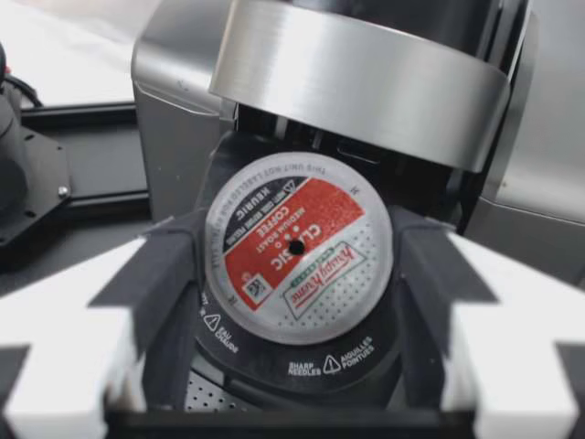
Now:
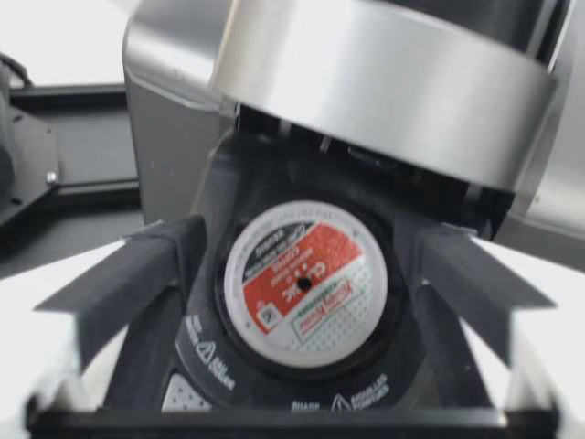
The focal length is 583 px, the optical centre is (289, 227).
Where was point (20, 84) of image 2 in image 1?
[30, 105]
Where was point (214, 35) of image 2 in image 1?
[212, 50]
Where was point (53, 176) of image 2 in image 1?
[65, 190]
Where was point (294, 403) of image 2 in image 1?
[291, 364]
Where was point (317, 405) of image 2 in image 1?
[311, 365]
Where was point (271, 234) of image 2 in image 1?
moved
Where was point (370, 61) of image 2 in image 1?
[342, 64]
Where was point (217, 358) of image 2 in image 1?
[222, 328]
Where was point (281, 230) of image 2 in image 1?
moved
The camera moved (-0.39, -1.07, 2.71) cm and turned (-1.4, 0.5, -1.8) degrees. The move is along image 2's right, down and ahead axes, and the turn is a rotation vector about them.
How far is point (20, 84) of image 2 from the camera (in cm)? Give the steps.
Same point in image 1: (30, 105)
Lens distortion: small
Corrected for the turn = (30, 105) rotated by (1.4, -0.5, 1.8) degrees = (27, 81)
Shift in x = 27 - 20 = 7 px, too small to triangulate
Depth by eye ≈ 67.0 cm
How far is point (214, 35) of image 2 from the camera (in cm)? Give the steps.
Same point in image 1: (212, 50)
Lens distortion: small
Corrected for the turn = (212, 50) rotated by (1.4, -0.5, 1.8) degrees = (212, 32)
Shift in y = 32 - 35 = -3 px, too small to triangulate
Depth by eye ≈ 24.1 cm
